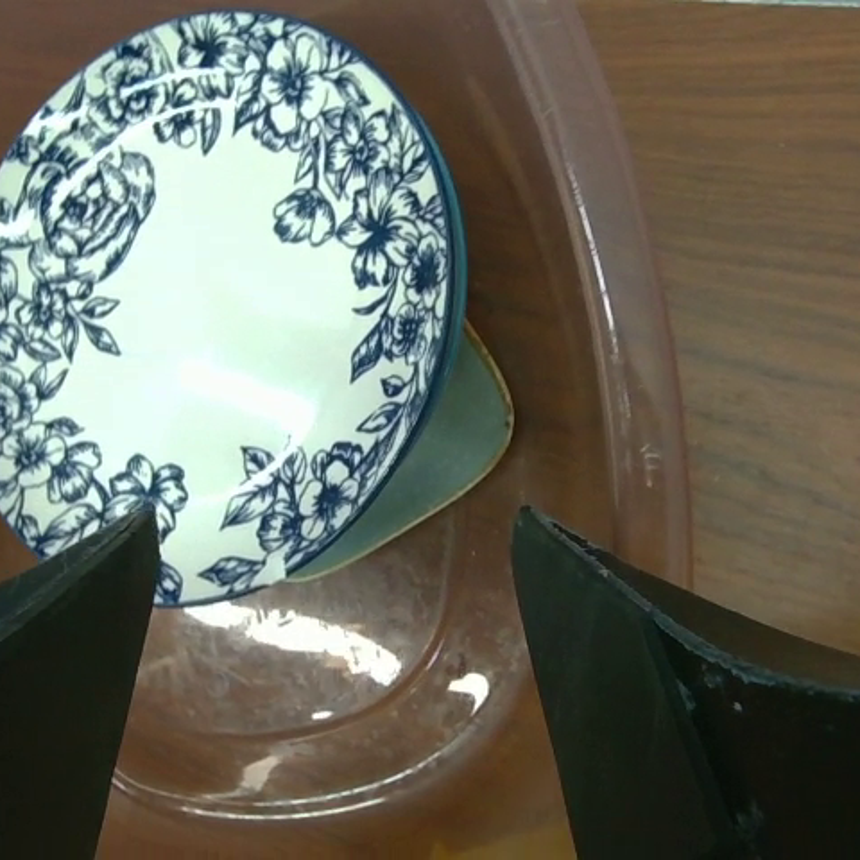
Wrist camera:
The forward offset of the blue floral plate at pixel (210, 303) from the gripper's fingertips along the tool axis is 12.9 cm.
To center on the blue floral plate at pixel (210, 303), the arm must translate left.
